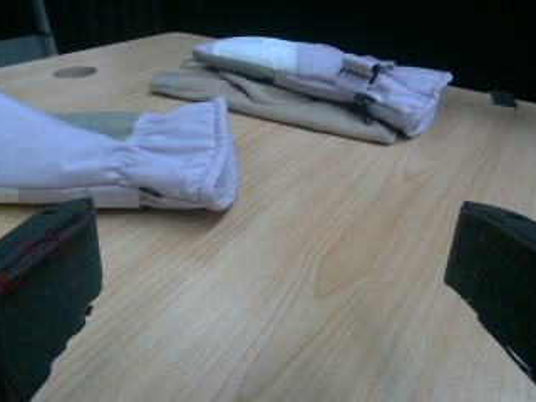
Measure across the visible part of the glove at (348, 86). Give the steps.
Real size ≈ 23.2 cm
Edges: (193, 51), (436, 106)
Apparent size = √((436 - 193)² + (106 - 51)²) = 249 px
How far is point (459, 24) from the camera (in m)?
0.424
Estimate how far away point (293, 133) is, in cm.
30.5
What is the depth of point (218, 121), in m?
0.233
